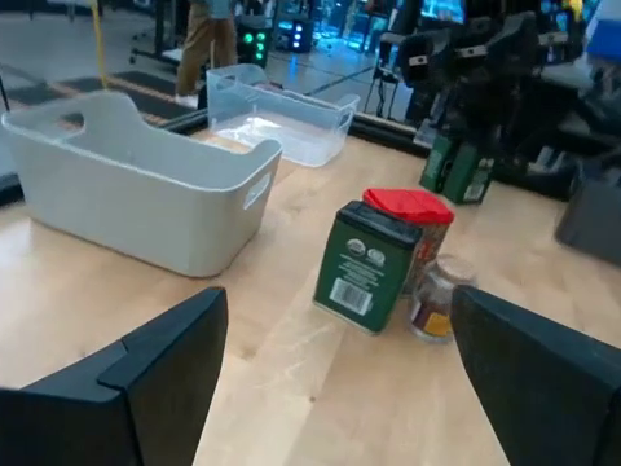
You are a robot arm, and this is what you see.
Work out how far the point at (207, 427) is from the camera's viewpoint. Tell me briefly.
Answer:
218 mm, roughly.
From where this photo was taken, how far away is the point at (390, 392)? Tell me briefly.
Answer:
About 266 mm.
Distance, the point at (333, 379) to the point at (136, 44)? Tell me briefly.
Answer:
5390 mm
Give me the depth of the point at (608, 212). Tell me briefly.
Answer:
Looks like 479 mm.
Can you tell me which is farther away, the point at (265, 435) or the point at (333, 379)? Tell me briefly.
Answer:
The point at (333, 379) is farther.
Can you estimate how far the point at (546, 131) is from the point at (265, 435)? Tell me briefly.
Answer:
Best guess: 917 mm.
